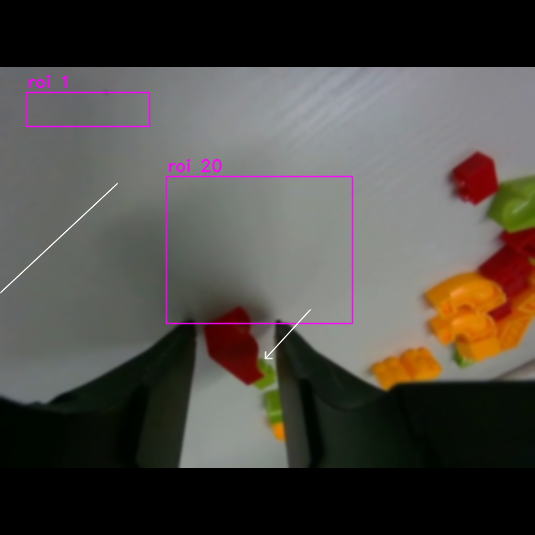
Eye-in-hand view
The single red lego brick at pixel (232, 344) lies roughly 0.01 meters from the fingertips.
